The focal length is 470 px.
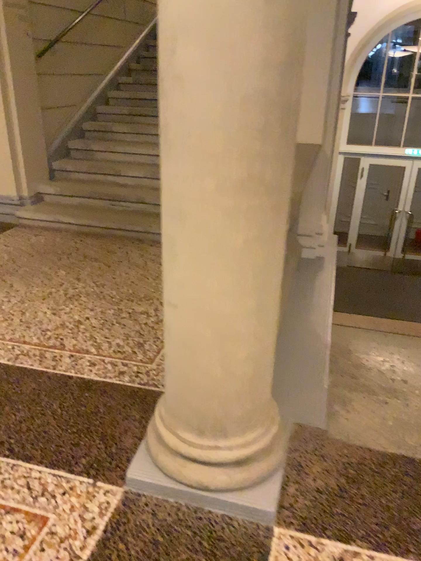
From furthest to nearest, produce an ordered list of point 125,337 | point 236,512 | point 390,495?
point 125,337 > point 390,495 > point 236,512

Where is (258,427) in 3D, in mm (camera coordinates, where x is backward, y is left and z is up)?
(-1572, -165, -514)

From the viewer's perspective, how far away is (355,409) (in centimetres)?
211

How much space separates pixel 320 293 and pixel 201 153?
211 cm

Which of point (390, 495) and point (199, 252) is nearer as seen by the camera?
point (199, 252)

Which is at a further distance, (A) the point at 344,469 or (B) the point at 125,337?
(B) the point at 125,337

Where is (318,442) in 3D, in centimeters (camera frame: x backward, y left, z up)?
(-189, -44, -68)

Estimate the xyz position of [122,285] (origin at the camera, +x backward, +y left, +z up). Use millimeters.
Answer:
(-3219, 597, -72)

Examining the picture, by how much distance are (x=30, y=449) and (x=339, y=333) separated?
3495mm

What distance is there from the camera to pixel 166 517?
5.12 feet

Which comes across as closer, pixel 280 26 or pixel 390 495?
pixel 280 26

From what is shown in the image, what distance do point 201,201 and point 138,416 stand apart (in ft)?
3.68

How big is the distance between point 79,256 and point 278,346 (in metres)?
1.90

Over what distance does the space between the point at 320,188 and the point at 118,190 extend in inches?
74.3

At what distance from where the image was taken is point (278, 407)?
2039mm

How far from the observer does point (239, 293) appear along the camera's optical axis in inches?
52.5

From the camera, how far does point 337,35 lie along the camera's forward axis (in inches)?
126

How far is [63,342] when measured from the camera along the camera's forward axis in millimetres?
2547

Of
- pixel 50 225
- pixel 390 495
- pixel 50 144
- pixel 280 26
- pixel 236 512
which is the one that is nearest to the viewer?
pixel 280 26

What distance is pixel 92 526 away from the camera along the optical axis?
4.99 ft

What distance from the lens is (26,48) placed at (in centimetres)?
403

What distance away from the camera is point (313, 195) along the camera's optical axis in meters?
3.61

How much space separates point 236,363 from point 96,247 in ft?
8.86
